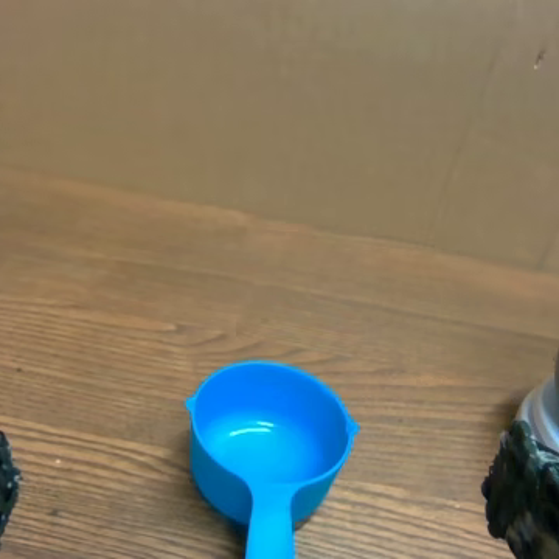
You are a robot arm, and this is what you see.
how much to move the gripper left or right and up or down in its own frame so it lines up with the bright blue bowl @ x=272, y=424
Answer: right: 0.7 centimetres, down: 15.1 centimetres
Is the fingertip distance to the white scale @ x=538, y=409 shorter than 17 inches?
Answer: yes
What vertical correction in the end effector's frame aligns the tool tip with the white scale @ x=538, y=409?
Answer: down: 15.3 centimetres
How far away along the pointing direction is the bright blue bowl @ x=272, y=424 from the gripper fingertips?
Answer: ~17.7 centimetres
